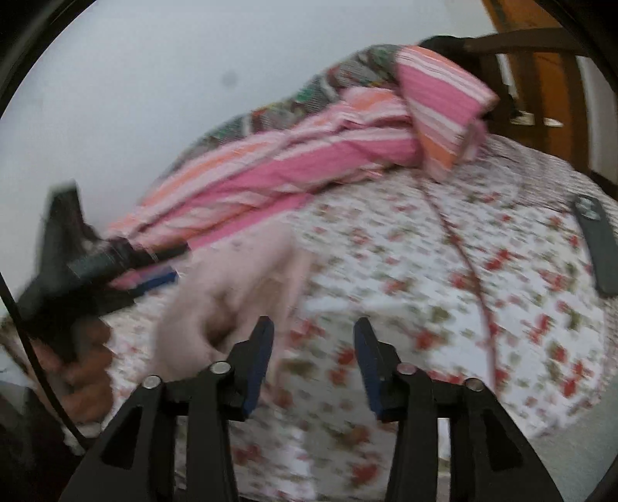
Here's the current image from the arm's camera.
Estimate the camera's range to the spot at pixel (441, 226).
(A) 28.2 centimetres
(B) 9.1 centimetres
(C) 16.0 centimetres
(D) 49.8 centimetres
(A) 28.2 centimetres
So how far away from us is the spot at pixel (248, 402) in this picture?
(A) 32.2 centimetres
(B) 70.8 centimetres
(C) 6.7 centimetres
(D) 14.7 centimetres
(C) 6.7 centimetres
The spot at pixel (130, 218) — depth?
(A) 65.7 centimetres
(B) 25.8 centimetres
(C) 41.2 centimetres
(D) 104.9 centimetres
(A) 65.7 centimetres
